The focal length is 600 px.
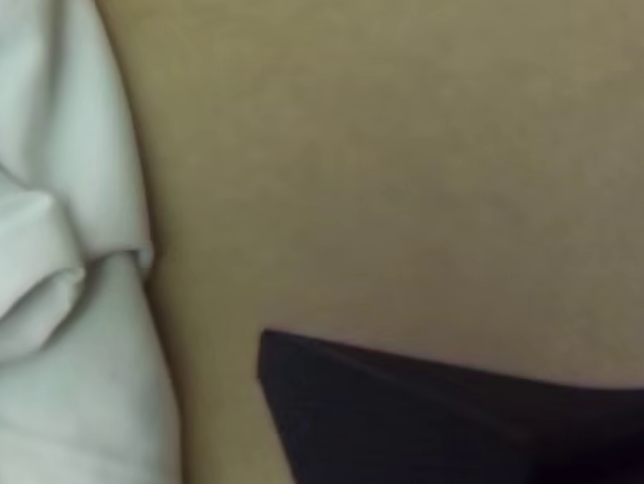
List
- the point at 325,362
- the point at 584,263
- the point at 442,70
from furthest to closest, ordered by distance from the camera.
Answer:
the point at 442,70 → the point at 584,263 → the point at 325,362

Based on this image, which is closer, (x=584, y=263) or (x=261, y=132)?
(x=584, y=263)

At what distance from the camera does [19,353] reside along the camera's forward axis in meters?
0.173

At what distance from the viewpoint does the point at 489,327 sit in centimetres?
15.8

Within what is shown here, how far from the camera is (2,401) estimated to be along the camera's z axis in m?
0.174

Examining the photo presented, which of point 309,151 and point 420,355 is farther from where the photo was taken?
point 309,151

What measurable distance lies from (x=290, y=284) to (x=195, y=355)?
0.118 feet

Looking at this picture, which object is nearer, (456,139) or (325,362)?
(325,362)

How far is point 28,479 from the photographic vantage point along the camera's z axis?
0.543 feet

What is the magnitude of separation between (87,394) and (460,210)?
0.124 m

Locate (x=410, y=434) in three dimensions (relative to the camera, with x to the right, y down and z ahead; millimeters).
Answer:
(12, 24, 73)

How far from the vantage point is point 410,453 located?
0.240 feet

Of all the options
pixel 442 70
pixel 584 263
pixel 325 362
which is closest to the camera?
pixel 325 362

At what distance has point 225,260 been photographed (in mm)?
183

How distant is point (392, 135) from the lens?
179 millimetres

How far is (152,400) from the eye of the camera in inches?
6.70

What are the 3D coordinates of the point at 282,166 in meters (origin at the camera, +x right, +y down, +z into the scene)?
(-0.012, -0.023, 0.186)

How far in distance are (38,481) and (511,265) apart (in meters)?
0.156

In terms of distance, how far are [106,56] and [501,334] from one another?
16.8 centimetres

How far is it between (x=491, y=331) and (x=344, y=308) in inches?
1.67

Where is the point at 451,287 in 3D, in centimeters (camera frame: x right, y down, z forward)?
(3.7, 1.3, 16.3)

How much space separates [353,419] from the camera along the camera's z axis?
8.5 centimetres

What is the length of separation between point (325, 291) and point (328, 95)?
6.2cm
